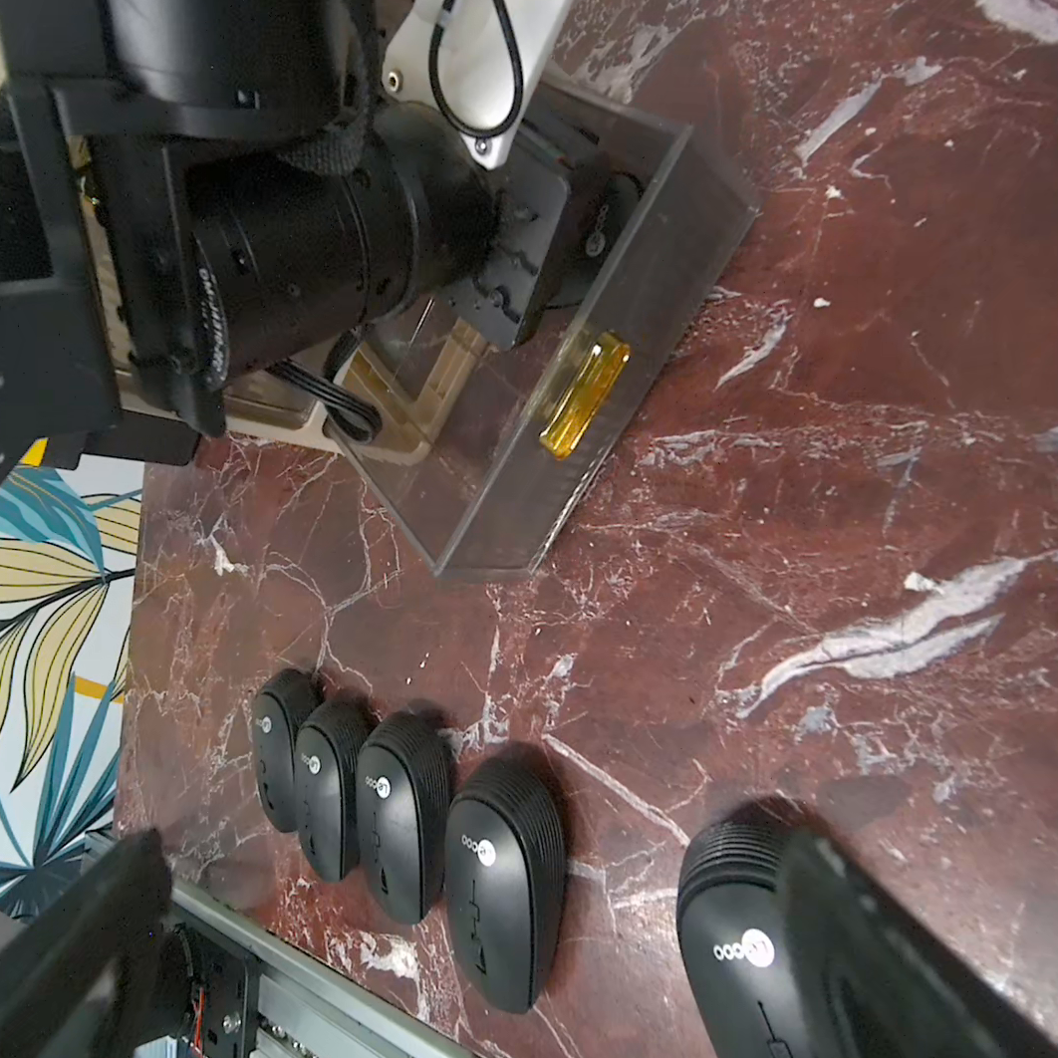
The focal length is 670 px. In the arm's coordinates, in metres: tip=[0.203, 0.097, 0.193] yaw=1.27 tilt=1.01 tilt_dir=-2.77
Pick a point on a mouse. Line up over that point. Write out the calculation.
Mouse: at (506, 864)
Spot straight below the gripper: (873, 759)
Gap right in the image ~ -0.142 m
Gap up in the image ~ -0.049 m
Image right, in the arm's axes = (cos(yaw), sin(yaw)) = (cos(1.27), sin(1.27)) = (0.296, 0.955)
Image up, in the arm's axes = (-sin(yaw), cos(yaw)) = (-0.955, 0.296)
Move = gap right * image right + gap up * image up = -0.142 * (0.296, 0.955) + (-0.049) * (-0.955, 0.296) = (0.005, -0.150) m
Goal = tip + move = (0.203, 0.097) + (0.005, -0.150) = (0.208, -0.053) m
Distance to move = sqrt(0.005**2 + (-0.150)**2) = 0.150 m
Lined up already (within 0.02 m)? 0.150 >= 0.02, so no
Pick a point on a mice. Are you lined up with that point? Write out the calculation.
Mice: at (287, 698)
Spot straight below the gripper: (873, 759)
Gap right in the image ~ -0.340 m
Gap up in the image ~ 0.010 m
Image right, in the arm's axes = (cos(yaw), sin(yaw)) = (cos(1.27), sin(1.27)) = (0.296, 0.955)
Image up, in the arm's axes = (-sin(yaw), cos(yaw)) = (-0.955, 0.296)
Move = gap right * image right + gap up * image up = -0.340 * (0.296, 0.955) + 0.010 * (-0.955, 0.296) = (-0.110, -0.322) m
Goal = tip + move = (0.203, 0.097) + (-0.110, -0.322) = (0.093, -0.225) m
Distance to move = sqrt((-0.110)**2 + (-0.322)**2) = 0.340 m
Lined up (within 0.02 m)? 0.340 >= 0.02, so no
